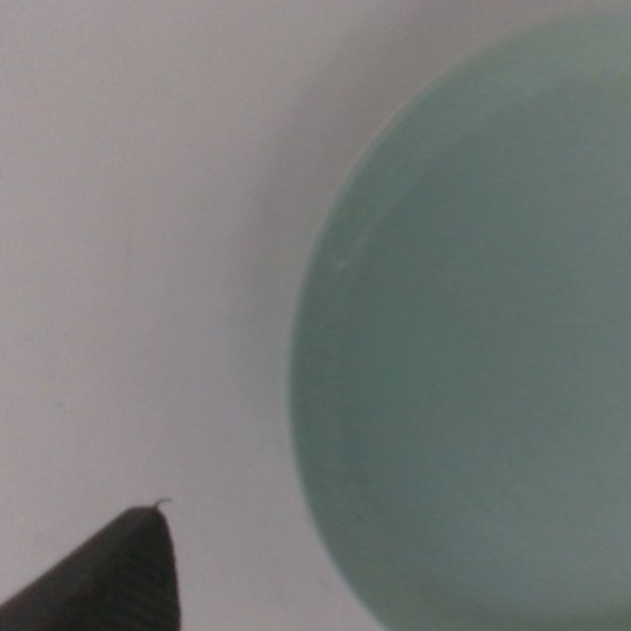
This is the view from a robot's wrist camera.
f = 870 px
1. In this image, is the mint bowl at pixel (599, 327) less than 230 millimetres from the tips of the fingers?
yes
